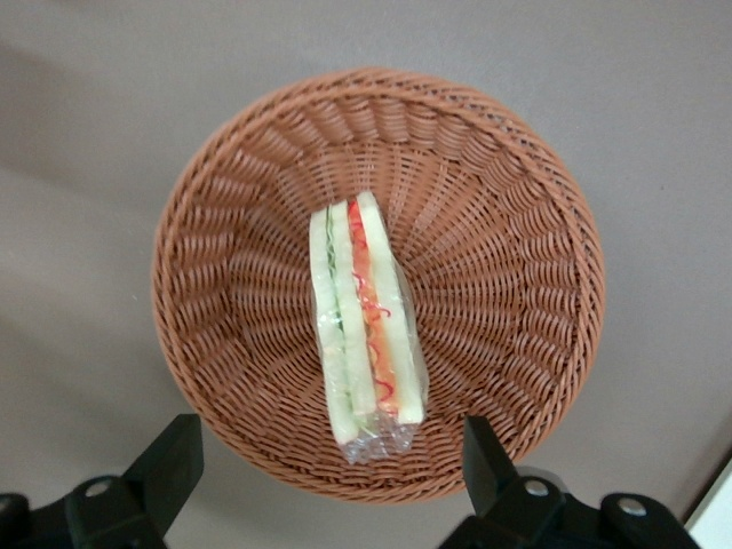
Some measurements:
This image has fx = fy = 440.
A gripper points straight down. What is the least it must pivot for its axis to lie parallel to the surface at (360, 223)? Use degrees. 47
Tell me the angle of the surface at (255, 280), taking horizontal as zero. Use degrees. 6
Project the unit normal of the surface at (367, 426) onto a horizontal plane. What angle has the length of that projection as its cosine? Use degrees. 75
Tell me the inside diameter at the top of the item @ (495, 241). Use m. 0.272
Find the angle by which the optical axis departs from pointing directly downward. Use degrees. 14
